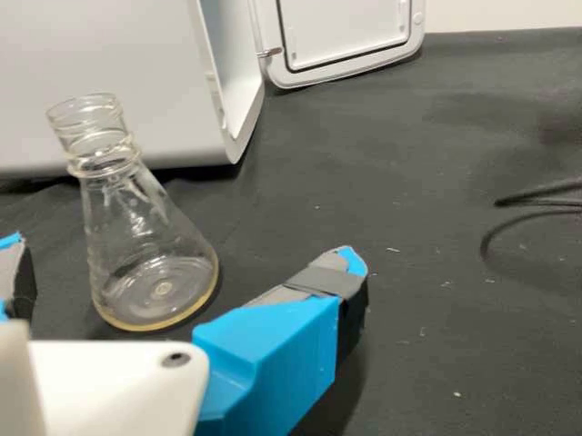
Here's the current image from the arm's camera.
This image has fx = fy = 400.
Query: From the camera, how far is the spot at pixel x=416, y=154?
Result: 0.398 meters.
Query: Estimate the camera's range to the spot at pixel x=81, y=328.
Result: 0.268 meters.
Query: Identify whichever of the spot at pixel x=366, y=222 and the spot at pixel x=278, y=96 lies farther from the camera.
Result: The spot at pixel x=278, y=96.
Query: What distance separates the spot at pixel x=147, y=182 from the spot at pixel x=76, y=165?
Result: 0.036 meters.
Query: How far does the camera sit from the spot at pixel x=147, y=182?
Result: 0.231 meters.
